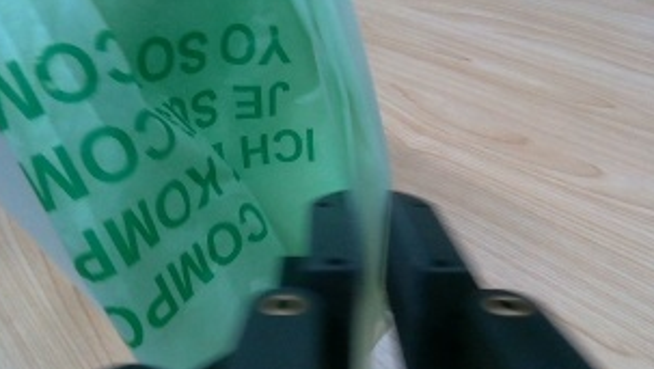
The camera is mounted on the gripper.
How far is the point at <555, 154> from me, looking through this camera in mm? approximately 262mm
The point at <346, 298> and the point at <642, 190>: which of them is farther from the lens? the point at <642, 190>
Say the depth of the point at <93, 342>. Answer in mm. approximately 198mm
What's the distance between the point at <555, 154> and the point at <346, 298> in mm? approximately 225mm
What's the depth to the point at <557, 104> in mm? approximately 295mm
The point at <622, 156> is how far from the camera in mm? approximately 257mm
Report the point-to-point distance between the point at <622, 156> and the point at <618, 108>. Answer in mm. approximately 45mm
What's the depth of the point at <618, 108> in this frame in mm? approximately 287mm
